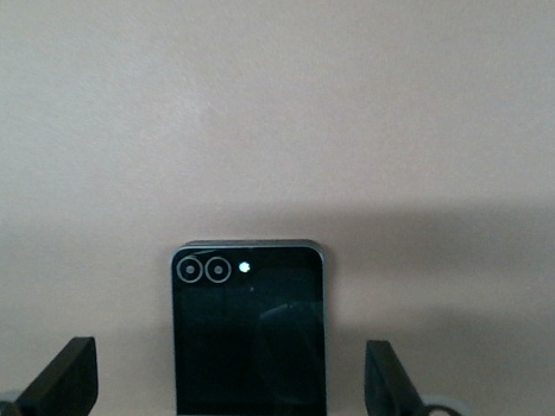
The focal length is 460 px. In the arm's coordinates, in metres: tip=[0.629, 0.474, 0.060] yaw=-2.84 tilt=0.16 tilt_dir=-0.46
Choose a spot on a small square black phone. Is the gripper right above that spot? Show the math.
Small square black phone: pixel (247, 296)
Going straight down, the gripper lands at: (255, 309)
Offset right in the image ≈ -0.004 m
Offset up in the image ≈ 0.005 m
Image right, in the arm's axes = (cos(yaw), sin(yaw)) = (cos(-2.84), sin(-2.84)) = (-0.955, -0.297)
Image up, in the arm's axes = (-sin(yaw), cos(yaw)) = (0.297, -0.955)
Move = offset right · image right + offset up · image up = -0.004 · (-0.955, -0.297) + 0.005 · (0.297, -0.955) = (0.005, -0.004) m
Goal = tip + move = (0.629, 0.474) + (0.005, -0.004) = (0.634, 0.470) m
Length of the move = √(0.005² + (-0.004)²) = 0.006 m
Lined up (within 0.02 m)? 0.006 < 0.02, so yes
